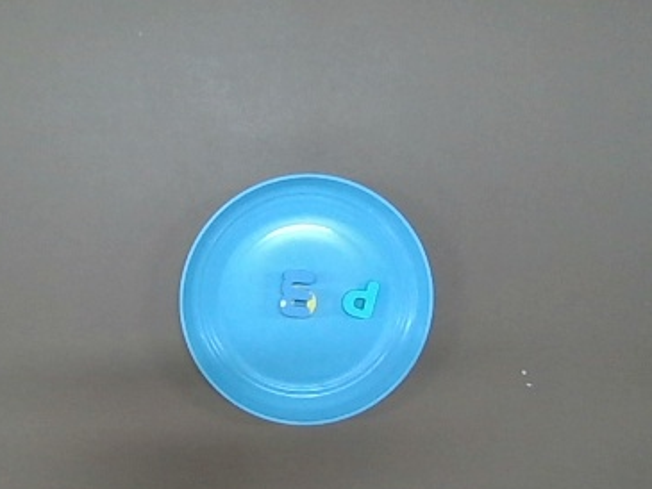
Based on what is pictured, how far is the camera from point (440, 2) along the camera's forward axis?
56.7cm

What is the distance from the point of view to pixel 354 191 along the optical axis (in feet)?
1.783

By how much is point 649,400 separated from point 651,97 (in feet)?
0.812

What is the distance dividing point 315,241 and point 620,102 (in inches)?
10.41

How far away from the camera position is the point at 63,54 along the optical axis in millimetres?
532

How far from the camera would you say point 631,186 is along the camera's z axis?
594 mm

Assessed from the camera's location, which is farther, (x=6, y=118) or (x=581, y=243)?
(x=581, y=243)

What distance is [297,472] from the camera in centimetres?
57.0

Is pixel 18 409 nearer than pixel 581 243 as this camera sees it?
Yes

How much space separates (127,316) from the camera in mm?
547

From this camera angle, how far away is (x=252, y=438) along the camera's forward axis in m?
0.564

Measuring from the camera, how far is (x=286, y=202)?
1.793ft

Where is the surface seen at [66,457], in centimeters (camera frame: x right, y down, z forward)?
(-21.7, 17.8, 54.5)

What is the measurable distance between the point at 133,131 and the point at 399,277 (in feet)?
0.784

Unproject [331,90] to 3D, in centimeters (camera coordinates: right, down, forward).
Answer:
(0.2, -11.9, 55.9)

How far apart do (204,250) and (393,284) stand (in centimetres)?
15.2

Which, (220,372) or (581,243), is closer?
(220,372)

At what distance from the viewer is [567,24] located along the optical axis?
580mm

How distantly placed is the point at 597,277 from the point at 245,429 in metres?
0.315

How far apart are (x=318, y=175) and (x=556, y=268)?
0.213 m

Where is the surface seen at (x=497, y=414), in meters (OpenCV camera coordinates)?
(0.143, 0.144, 0.589)
